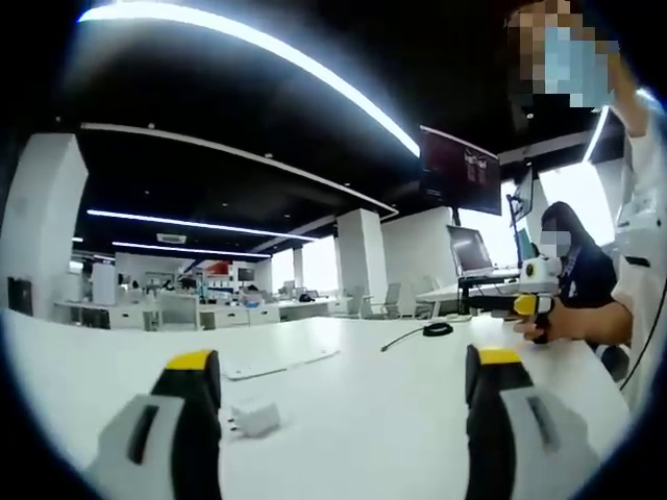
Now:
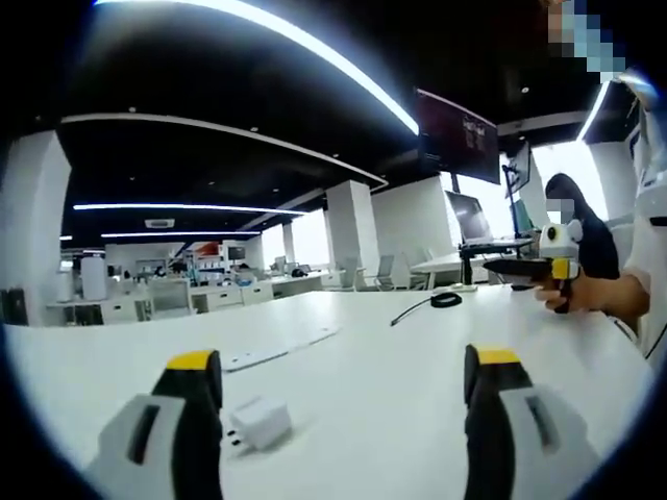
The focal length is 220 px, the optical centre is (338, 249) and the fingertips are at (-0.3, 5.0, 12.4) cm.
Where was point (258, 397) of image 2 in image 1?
[256, 396]
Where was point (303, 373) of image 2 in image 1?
[298, 385]
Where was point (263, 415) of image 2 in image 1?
[258, 407]
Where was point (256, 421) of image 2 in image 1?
[253, 411]
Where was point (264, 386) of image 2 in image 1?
[263, 392]
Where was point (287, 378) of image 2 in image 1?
[283, 388]
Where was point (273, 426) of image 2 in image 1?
[266, 417]
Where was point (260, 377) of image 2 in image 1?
[259, 386]
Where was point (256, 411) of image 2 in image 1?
[254, 405]
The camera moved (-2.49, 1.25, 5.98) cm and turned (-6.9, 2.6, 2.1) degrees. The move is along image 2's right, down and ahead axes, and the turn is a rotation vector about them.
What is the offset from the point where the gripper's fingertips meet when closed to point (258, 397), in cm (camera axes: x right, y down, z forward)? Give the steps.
Match in image 1: (256, 396)
Lens distortion: too large to triangulate
Estimated depth ~ 16.7 cm
Right of the camera ~ -7.7 cm
Down from the camera ~ 14.4 cm
Offset = (right, down, depth) - fingertips = (-7.7, 14.4, 16.7) - (-0.3, 5.0, 12.4) = (-7.4, 9.4, 4.3) cm
Is that point where the fingertips would close? no
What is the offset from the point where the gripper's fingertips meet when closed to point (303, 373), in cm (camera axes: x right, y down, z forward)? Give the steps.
Match in image 1: (298, 385)
Lens distortion: too large to triangulate
Estimated depth ~ 29.2 cm
Right of the camera ~ -5.2 cm
Down from the camera ~ 18.8 cm
Offset = (right, down, depth) - fingertips = (-5.2, 18.8, 29.2) - (-0.3, 5.0, 12.4) = (-4.9, 13.8, 16.8) cm
Is that point where the fingertips would close? no
